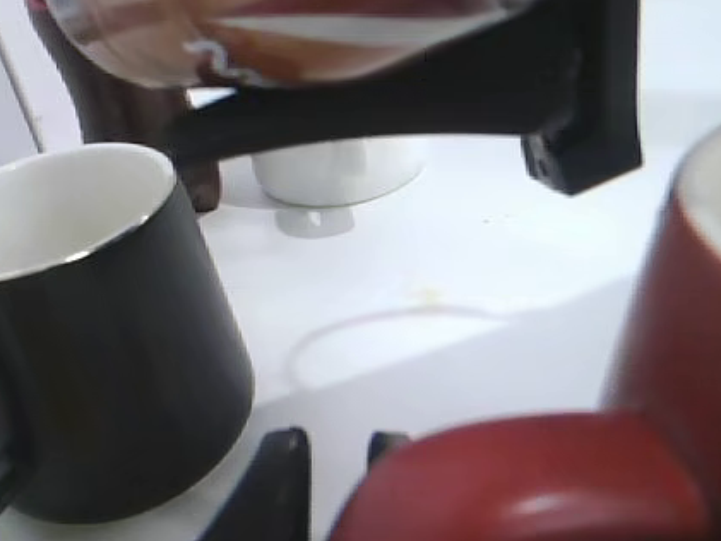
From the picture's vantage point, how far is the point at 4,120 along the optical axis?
1.488 ft

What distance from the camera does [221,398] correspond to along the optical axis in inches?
10.04

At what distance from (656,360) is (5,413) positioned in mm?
195

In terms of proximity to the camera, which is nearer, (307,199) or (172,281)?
(172,281)

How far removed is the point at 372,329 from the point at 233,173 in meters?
0.163

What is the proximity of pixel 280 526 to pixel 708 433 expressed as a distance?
43 millimetres

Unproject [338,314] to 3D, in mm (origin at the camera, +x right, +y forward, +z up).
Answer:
(-8, 317, -16)

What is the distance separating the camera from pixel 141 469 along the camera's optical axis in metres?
0.241

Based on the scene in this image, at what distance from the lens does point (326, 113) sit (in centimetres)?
15.3

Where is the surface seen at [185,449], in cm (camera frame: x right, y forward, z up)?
(-5.2, 24.7, -5.3)

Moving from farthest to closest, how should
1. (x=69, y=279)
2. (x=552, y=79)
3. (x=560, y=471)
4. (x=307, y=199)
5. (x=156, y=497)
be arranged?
(x=307, y=199) > (x=156, y=497) > (x=69, y=279) > (x=552, y=79) > (x=560, y=471)

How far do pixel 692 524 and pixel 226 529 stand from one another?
45 mm

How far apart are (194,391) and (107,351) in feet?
0.105

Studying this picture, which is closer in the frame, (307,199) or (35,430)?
(35,430)

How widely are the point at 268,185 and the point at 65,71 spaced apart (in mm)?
103

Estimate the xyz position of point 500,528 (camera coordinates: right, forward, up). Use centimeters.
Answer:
(1.1, 6.8, -2.0)

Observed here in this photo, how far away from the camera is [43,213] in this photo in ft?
0.875

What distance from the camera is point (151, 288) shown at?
225 millimetres

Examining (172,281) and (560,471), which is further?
(172,281)

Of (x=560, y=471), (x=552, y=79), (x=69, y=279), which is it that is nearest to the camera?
(x=560, y=471)

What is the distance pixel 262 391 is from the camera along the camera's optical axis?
0.287 meters

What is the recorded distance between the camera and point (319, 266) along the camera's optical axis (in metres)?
0.348

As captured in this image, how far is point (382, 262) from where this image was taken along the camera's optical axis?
13.49 inches
